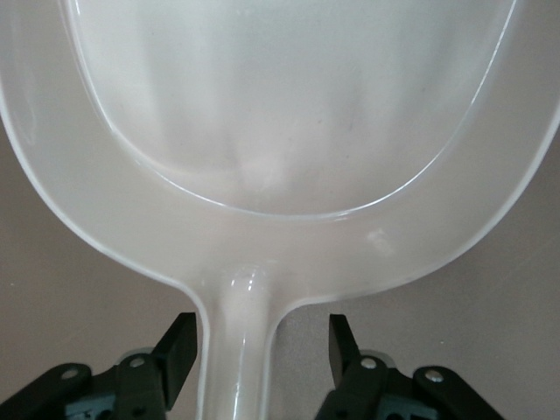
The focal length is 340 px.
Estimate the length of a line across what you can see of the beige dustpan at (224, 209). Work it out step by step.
True size ≈ 16.9 cm
Edges: (52, 209), (507, 209)
Apparent size = 507 - 52 = 455 px
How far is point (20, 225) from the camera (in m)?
0.21
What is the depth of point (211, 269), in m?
0.15
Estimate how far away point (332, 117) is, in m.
0.17
